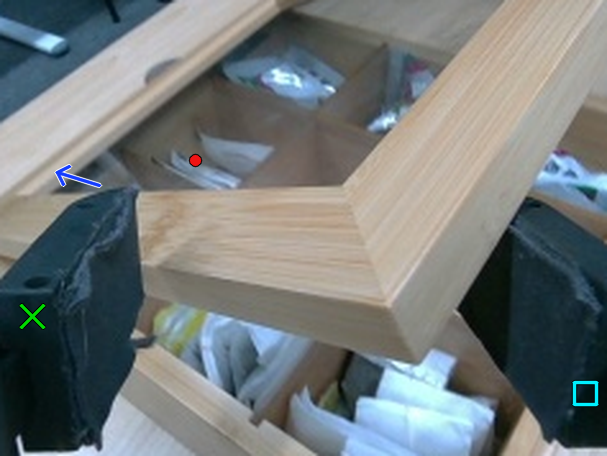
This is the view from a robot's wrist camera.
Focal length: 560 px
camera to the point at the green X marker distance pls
7.2 centimeters
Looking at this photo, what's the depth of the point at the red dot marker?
31.2 centimeters
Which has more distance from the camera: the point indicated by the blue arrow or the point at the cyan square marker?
the point indicated by the blue arrow
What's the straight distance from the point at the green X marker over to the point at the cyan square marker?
7.6 centimeters
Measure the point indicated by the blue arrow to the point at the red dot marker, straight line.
8.0 centimeters
